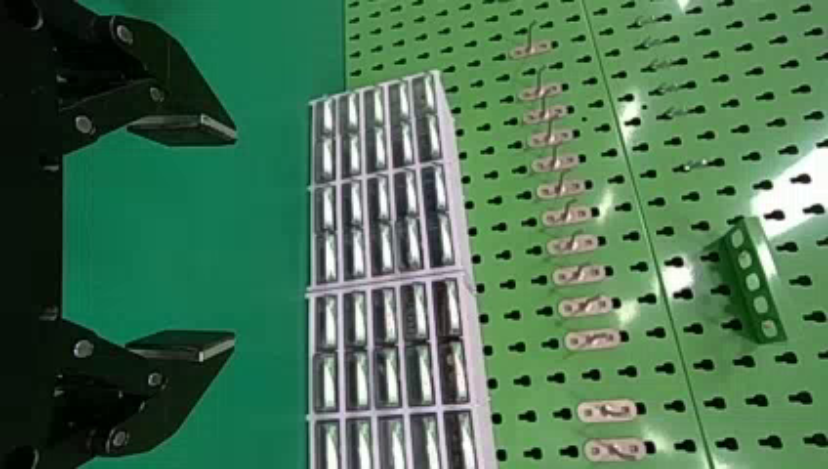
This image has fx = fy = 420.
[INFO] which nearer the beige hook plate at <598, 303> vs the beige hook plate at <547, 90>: beige hook plate at <598, 303>
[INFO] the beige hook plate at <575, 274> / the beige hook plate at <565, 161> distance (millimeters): 199
